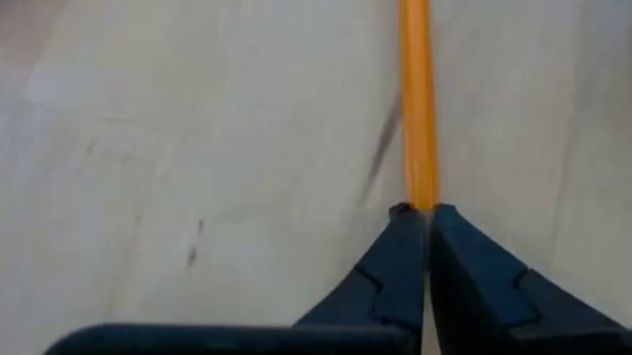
The pencil located at <409, 27> from the spot at pixel <616, 298>, distance? (in centimeters) Answer: That's roughly 6.9 cm.
Let me check the distance from the spot at pixel <499, 49> to the spot at pixel <197, 254>. (in centimeters) Answer: Roughly 7.8 cm in a straight line.
From where this photo was taken, how far away is the spot at pixel <197, 254>? (in centimeters) Answer: I'd estimate 10.4 cm.
Please tell me the depth of the pencil located at <409, 27> as seen from the camera. (in centimeters) Answer: I'd estimate 10.1 cm.
am i right that the spot at pixel <616, 298> is further from camera than the spot at pixel <125, 43> Answer: no
Please estimate how far the spot at pixel <486, 84> lies from the spot at pixel <622, 81>. (in centimeters) Answer: Looks like 2.9 cm.
